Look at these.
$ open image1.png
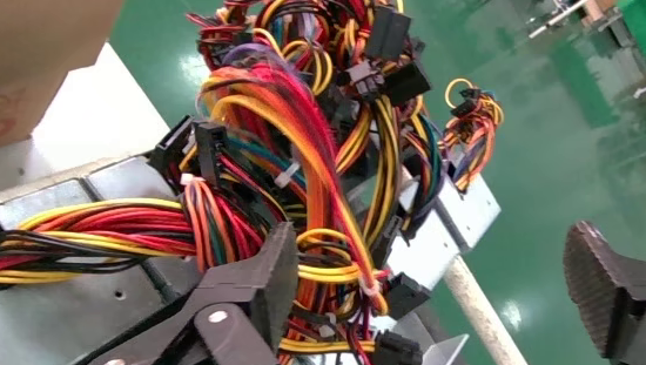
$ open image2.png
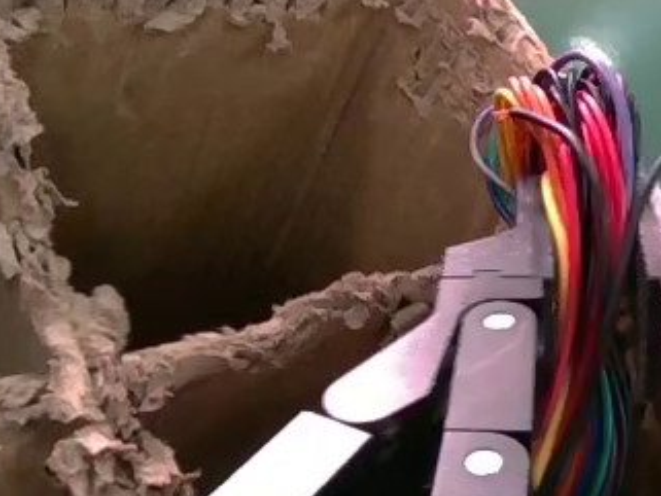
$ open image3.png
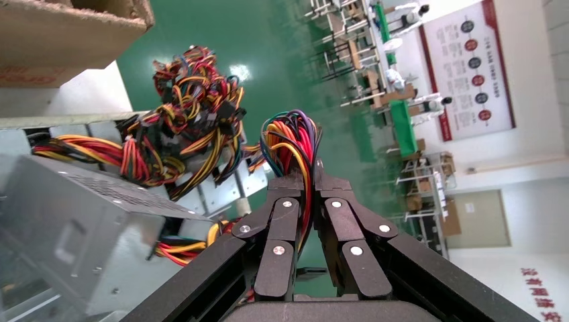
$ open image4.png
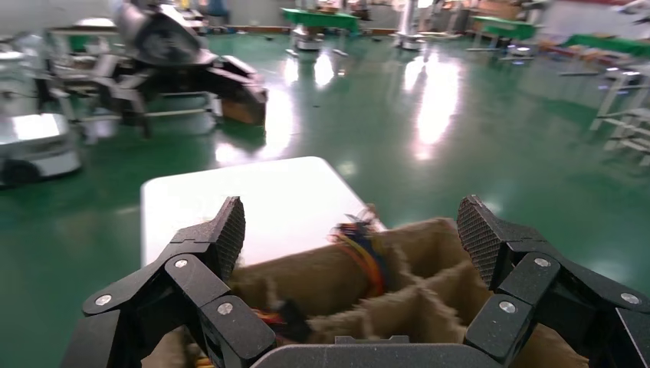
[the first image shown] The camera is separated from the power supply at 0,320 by 187 mm.
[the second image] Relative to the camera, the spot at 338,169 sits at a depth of 236 mm.
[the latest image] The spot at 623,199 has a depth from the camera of 2468 mm.
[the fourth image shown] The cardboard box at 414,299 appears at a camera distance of 416 mm.
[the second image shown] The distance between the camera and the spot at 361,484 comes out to 96 mm.
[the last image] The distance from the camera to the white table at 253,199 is 930 mm.
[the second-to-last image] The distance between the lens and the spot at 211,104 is 384 mm.
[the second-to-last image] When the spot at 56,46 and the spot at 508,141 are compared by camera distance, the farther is the spot at 508,141.
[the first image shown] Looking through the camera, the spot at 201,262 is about 201 mm away.
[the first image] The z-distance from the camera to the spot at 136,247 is 196 mm.
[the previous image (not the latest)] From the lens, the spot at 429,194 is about 6155 mm away.
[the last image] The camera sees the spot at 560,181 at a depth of 2616 mm.
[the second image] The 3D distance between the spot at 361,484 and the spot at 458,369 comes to 18 mm.
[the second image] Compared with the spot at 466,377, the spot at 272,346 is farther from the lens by 55 mm.
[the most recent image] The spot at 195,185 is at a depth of 957 mm.
